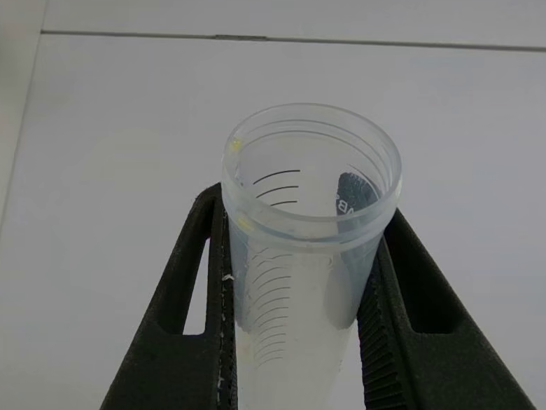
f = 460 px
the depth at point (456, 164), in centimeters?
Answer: 36.6
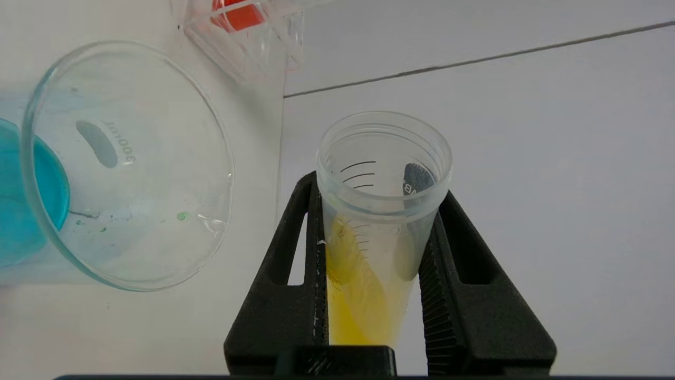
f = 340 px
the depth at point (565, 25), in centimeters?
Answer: 36.5
